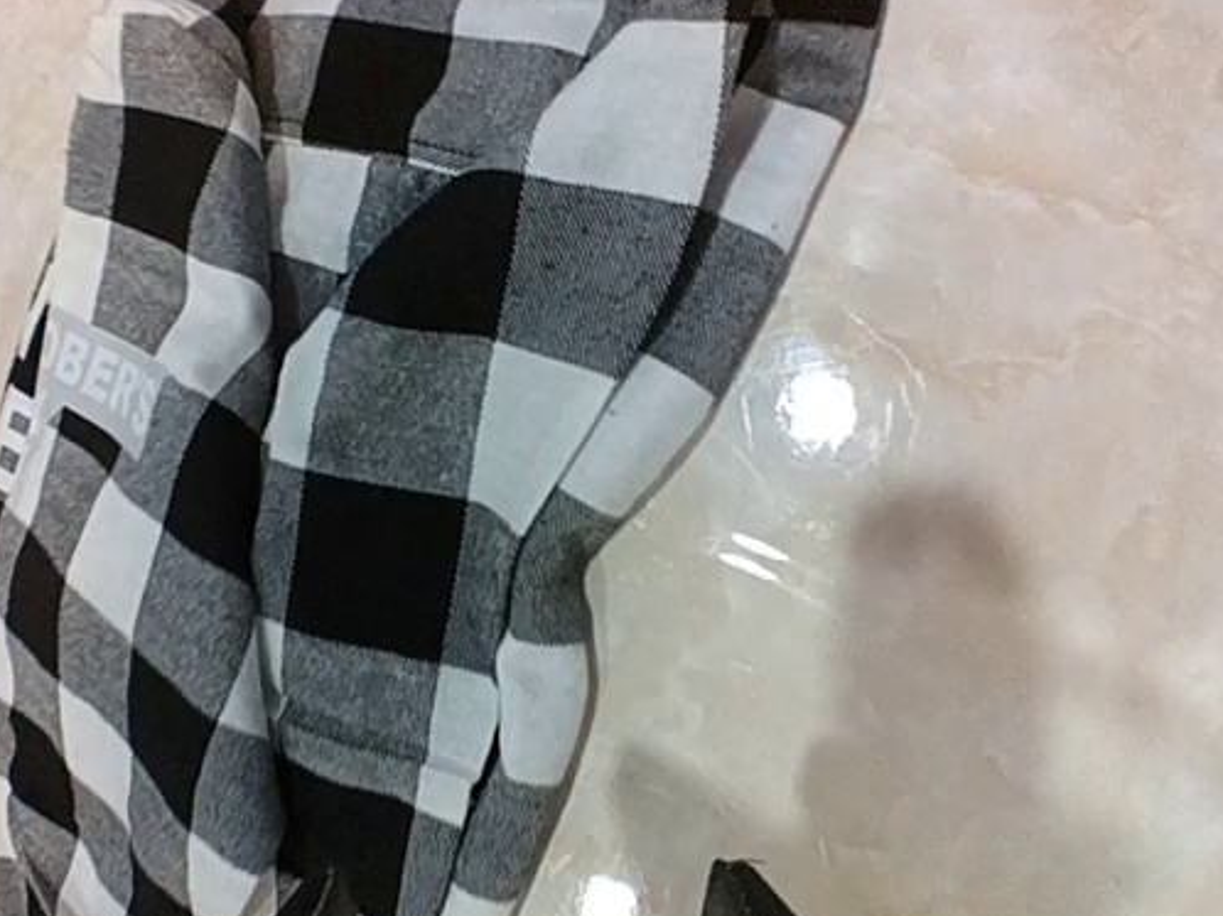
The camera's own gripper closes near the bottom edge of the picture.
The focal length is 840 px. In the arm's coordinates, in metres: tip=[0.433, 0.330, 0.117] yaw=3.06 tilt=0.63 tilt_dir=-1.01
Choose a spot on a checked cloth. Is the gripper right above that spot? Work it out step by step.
Checked cloth: pixel (337, 376)
Spot straight below the gripper: (703, 722)
Error right in the picture ≈ -0.077 m
Error up in the picture ≈ 0.083 m
Picture right, in the arm's axes = (cos(yaw), sin(yaw)) = (cos(3.06), sin(3.06)) = (-0.997, 0.082)
Picture up, in the arm's axes = (-sin(yaw), cos(yaw)) = (-0.082, -0.997)
Move = error right · picture right + error up · picture up = -0.077 · (-0.997, 0.082) + 0.083 · (-0.082, -0.997) = (0.070, -0.089) m
Target = tip + move = (0.433, 0.330) + (0.070, -0.089) = (0.503, 0.241) m
Length of the move = √(0.070² + (-0.089)²) = 0.113 m
Lined up (within 0.02 m)? 0.113 ≥ 0.02, so no
